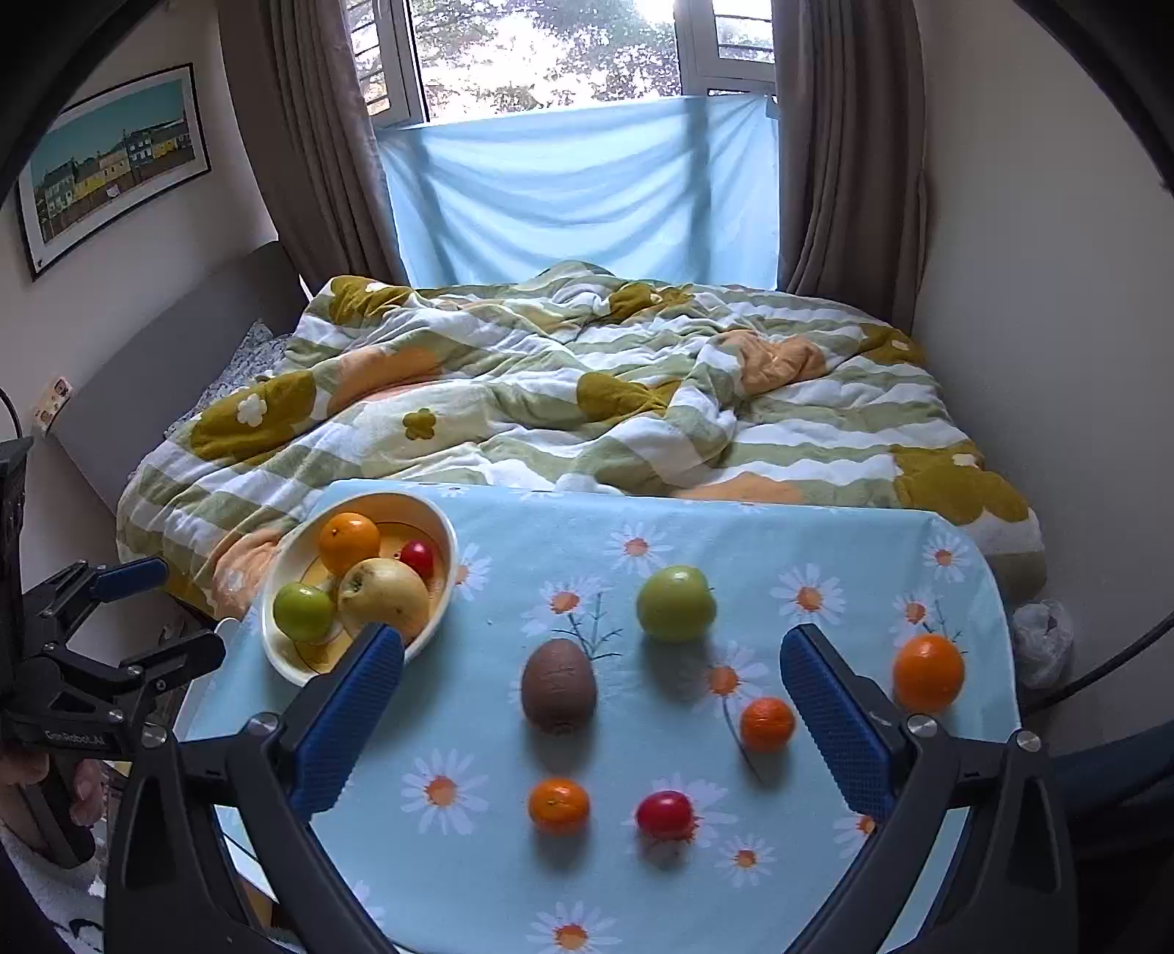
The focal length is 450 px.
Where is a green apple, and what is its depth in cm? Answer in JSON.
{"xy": [674, 604], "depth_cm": 28.5}
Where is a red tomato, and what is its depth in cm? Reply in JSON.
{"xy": [666, 813], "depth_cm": 21.0}
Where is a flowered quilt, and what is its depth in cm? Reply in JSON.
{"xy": [577, 376], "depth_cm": 79.7}
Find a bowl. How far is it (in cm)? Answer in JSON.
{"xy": [401, 514], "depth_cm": 40.1}
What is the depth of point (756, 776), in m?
0.237
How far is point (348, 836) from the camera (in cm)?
21.9
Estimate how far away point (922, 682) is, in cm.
22.2
